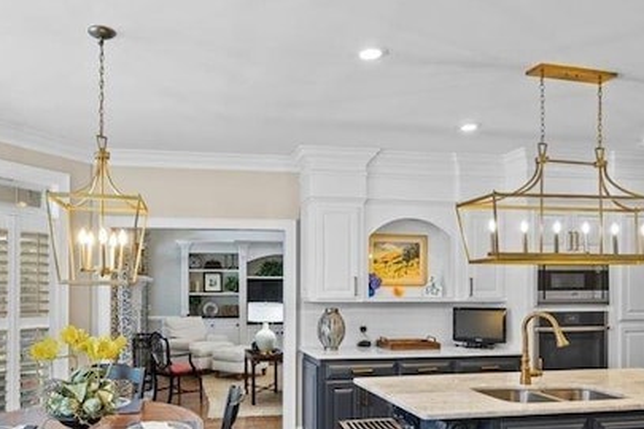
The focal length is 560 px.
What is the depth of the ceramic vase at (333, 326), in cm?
496.5
